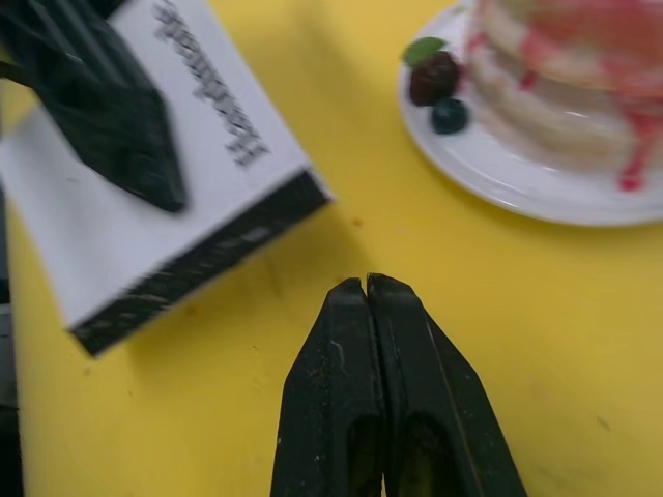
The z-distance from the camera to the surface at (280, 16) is 200 mm.
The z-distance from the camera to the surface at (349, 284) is 88 mm.
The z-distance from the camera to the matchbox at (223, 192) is 106 mm.
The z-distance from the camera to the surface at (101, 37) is 102 mm.
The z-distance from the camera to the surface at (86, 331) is 112 mm.
